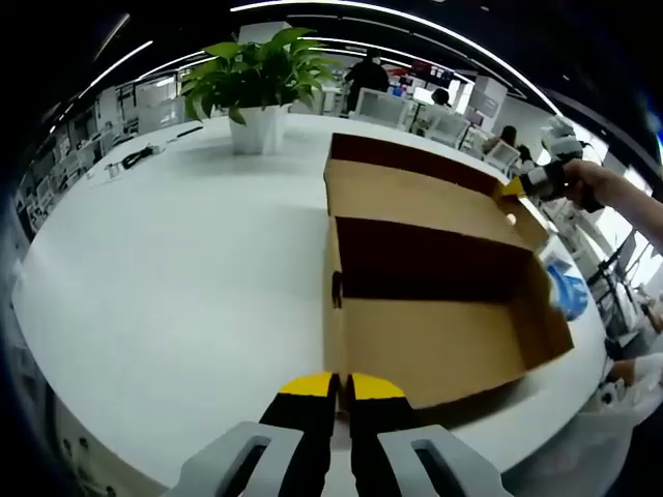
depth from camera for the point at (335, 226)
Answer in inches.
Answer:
The camera is 6.6 in from the point at (335, 226).
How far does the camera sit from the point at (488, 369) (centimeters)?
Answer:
About 20.1 cm from the camera.
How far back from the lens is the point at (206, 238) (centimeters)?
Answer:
About 26.1 cm from the camera.
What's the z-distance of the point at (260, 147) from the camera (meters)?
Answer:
Maybe 0.451 m.
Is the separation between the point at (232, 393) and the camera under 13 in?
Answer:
Yep
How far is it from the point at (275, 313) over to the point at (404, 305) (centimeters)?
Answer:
roughly 13.8 cm
